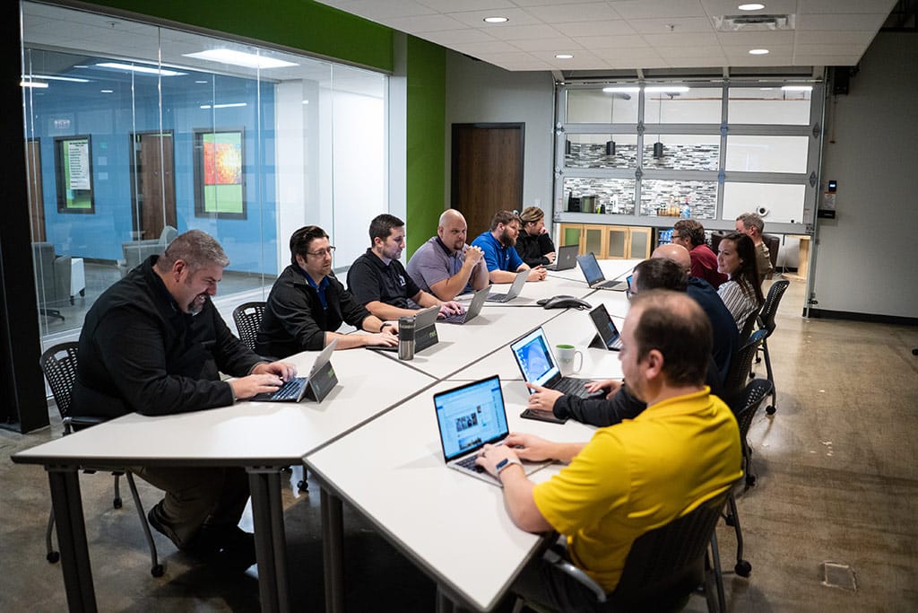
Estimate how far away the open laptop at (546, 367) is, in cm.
307.4
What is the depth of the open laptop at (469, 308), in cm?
435.5
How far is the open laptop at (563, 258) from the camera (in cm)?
684.0
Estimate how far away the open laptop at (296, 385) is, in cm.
282.0
